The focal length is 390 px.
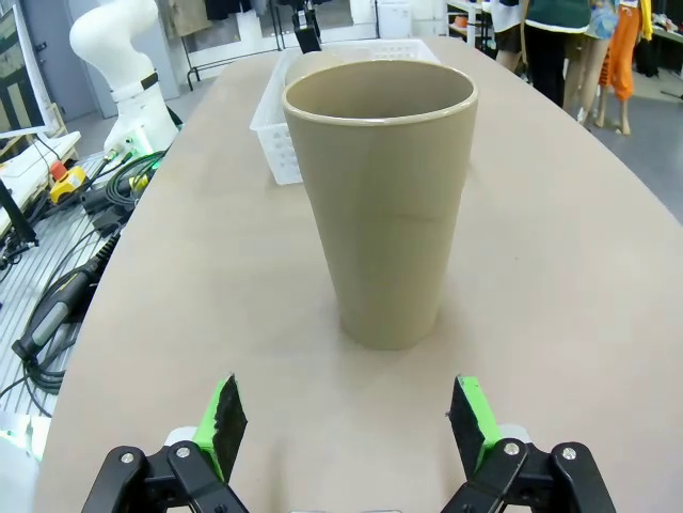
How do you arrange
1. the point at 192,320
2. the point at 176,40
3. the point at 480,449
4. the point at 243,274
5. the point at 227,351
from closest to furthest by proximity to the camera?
the point at 480,449 < the point at 227,351 < the point at 192,320 < the point at 243,274 < the point at 176,40

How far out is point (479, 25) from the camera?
2.333m

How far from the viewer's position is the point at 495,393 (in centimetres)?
21.4

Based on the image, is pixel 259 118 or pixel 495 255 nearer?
pixel 495 255

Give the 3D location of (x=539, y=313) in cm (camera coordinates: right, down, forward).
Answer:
(13.8, 3.0, 25.0)

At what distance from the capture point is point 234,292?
29.6 cm

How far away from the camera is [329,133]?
135 mm

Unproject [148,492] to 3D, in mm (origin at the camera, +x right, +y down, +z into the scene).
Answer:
(-53, 59, 84)

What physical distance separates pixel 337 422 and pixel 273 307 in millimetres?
103

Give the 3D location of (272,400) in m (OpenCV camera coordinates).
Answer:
(-0.044, 0.079, 0.229)

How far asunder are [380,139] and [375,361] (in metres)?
0.150

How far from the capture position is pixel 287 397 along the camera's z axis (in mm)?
230

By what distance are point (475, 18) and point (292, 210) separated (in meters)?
2.819

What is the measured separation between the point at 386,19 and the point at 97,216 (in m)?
3.517

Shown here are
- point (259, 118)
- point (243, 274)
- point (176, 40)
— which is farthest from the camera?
point (176, 40)

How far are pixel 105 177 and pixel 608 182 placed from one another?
35.45 inches

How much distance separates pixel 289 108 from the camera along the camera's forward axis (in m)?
0.143

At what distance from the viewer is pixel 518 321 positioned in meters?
0.248

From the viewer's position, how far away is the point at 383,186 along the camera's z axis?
0.149 meters

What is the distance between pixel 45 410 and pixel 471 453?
52.1 cm

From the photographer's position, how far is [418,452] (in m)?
0.196

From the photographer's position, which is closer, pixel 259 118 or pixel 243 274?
pixel 243 274

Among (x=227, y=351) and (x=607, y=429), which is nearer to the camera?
(x=607, y=429)
